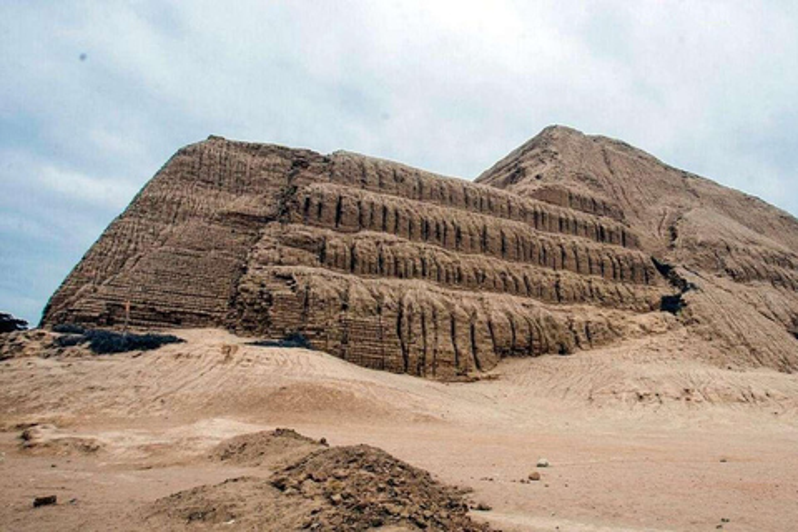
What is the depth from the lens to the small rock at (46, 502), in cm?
848.4
